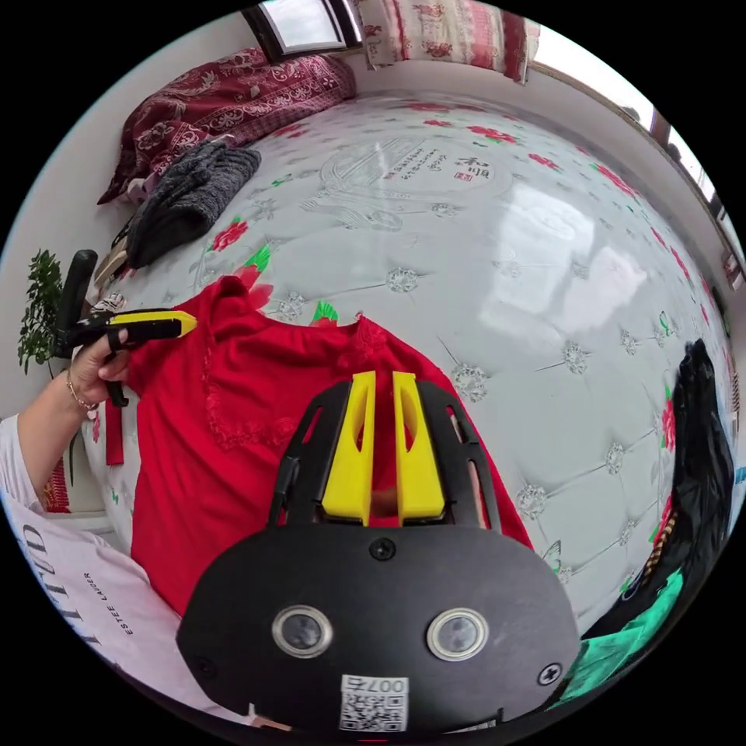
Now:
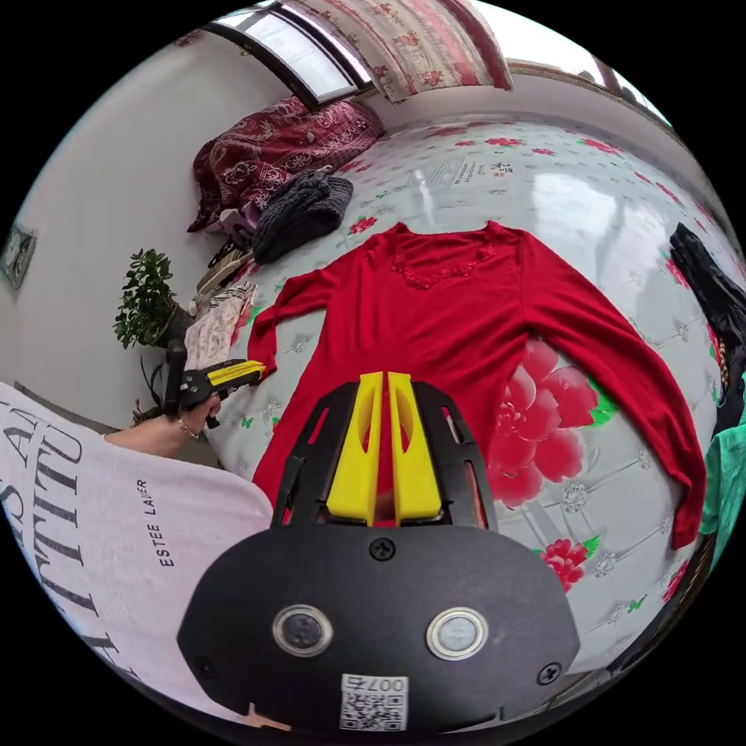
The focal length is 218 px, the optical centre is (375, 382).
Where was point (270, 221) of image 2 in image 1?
[137, 220]
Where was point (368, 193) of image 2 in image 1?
[269, 175]
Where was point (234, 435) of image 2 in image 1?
[109, 504]
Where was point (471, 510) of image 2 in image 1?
on the gripper
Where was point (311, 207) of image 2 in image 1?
[176, 203]
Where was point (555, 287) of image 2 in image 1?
hidden
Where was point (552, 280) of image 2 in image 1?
hidden
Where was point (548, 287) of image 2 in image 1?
hidden
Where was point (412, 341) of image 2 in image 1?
[215, 516]
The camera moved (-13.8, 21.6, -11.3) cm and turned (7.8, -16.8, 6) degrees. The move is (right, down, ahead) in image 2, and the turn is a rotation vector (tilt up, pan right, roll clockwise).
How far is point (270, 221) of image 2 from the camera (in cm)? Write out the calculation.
In image 1: (137, 220)
Lens distortion: too large to triangulate
Estimated depth ≈ 49.2 cm
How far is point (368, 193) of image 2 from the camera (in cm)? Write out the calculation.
In image 1: (269, 175)
Lens distortion: too large to triangulate
Estimated depth ≈ 52.8 cm
